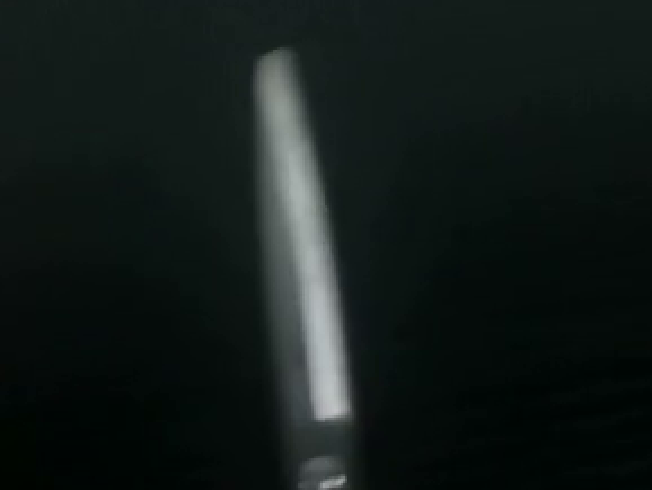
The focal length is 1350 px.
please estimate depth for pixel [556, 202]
roughly 27.9cm
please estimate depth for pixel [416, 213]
roughly 28.1cm
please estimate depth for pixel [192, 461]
roughly 27.7cm
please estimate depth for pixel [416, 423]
roughly 27.0cm
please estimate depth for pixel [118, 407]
roughly 28.2cm
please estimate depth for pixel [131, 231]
roughly 29.1cm
